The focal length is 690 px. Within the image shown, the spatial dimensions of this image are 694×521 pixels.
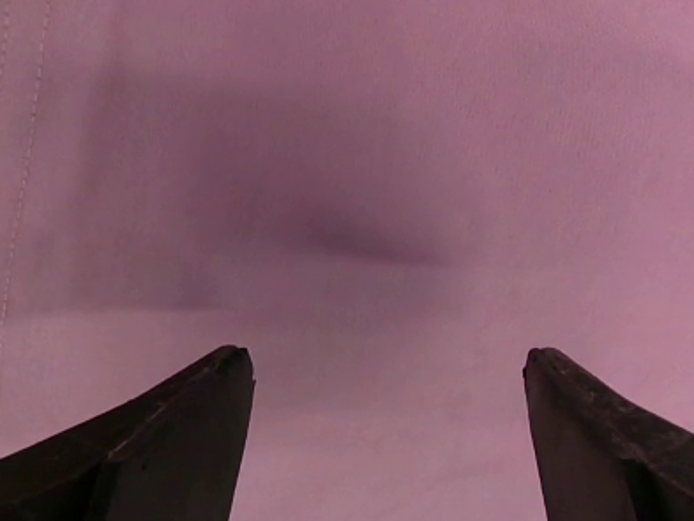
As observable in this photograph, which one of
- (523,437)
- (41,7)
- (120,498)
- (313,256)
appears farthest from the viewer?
(523,437)

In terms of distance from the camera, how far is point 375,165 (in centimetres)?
15.7

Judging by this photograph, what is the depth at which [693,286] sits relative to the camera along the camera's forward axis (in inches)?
7.01

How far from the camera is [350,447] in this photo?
0.192 m

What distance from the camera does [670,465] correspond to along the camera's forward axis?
3.03 inches

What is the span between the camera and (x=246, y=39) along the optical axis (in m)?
0.144

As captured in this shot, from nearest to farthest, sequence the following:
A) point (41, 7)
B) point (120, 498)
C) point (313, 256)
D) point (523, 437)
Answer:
point (120, 498) < point (41, 7) < point (313, 256) < point (523, 437)

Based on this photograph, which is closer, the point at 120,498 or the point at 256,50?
the point at 120,498

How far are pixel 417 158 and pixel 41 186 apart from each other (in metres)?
0.081

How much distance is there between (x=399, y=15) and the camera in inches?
5.65

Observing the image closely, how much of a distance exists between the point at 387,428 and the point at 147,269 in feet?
0.253

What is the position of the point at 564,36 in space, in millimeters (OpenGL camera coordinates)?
(47, 49, -147)

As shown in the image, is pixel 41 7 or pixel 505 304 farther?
pixel 505 304

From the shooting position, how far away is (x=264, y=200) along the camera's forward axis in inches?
6.26

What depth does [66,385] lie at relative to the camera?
17.6cm

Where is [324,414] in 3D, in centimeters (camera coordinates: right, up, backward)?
(-0.6, -4.1, -18.7)

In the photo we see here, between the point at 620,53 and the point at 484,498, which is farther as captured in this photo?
the point at 484,498

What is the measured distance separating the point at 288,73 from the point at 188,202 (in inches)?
1.44

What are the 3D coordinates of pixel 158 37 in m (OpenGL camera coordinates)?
(-0.037, 0.044, -0.142)

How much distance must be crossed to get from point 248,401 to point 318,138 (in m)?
0.059

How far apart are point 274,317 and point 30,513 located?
0.105 m

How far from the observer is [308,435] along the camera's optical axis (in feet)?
0.621

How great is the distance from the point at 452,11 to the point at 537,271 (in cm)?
6.7
